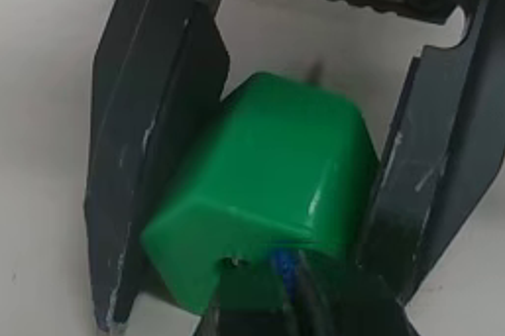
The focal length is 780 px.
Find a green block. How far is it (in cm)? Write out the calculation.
Pixel: (280, 177)
Endpoints: (188, 158), (346, 250)
Span in pixels = sqrt((346 - 188)^2 + (250 - 158)^2) = 183 px
Real span: about 2.7 cm
Distance from the camera = focal length * real span / span in pixels = 780 * 2.7 / 183 = 11.5 cm
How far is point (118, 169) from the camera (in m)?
0.112
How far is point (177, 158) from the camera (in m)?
0.121
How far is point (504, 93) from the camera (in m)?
0.111
